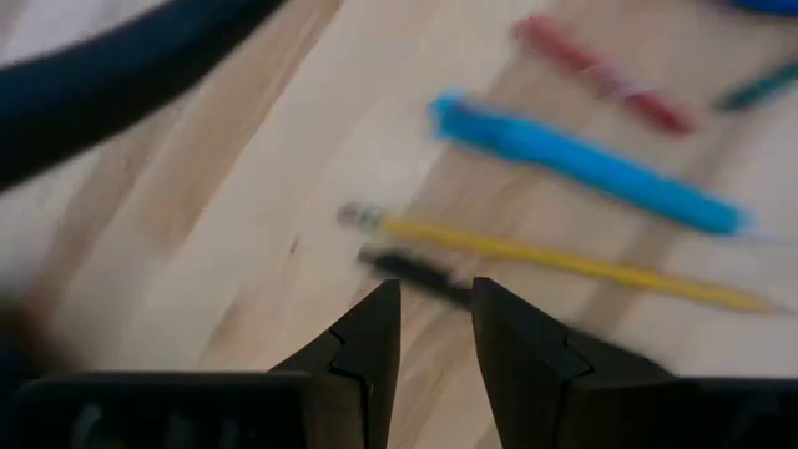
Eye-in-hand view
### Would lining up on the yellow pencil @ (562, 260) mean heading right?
yes

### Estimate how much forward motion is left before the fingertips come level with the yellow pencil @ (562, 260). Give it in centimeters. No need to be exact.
6 cm

